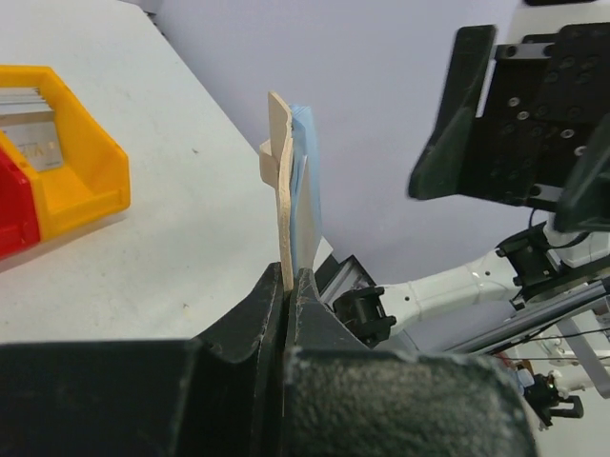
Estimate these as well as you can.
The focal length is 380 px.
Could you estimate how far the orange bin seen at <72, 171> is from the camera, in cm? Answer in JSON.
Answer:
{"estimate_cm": 46.8}
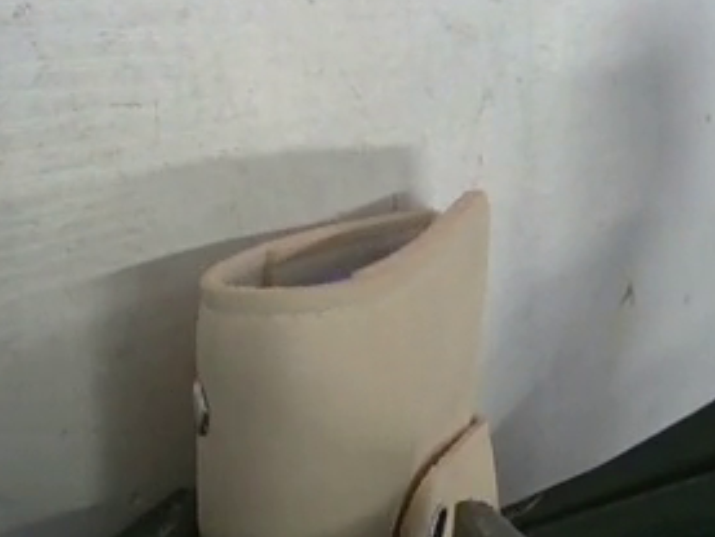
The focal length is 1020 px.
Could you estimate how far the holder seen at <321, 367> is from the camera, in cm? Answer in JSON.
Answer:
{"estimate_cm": 12.8}
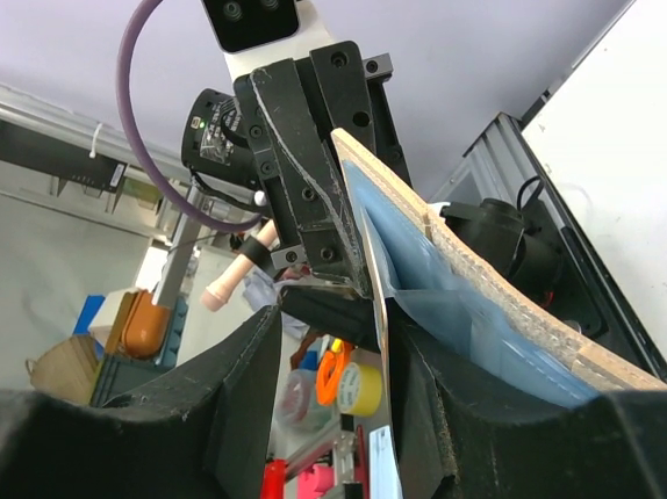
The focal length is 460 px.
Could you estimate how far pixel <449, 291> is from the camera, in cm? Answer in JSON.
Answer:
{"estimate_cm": 11.6}
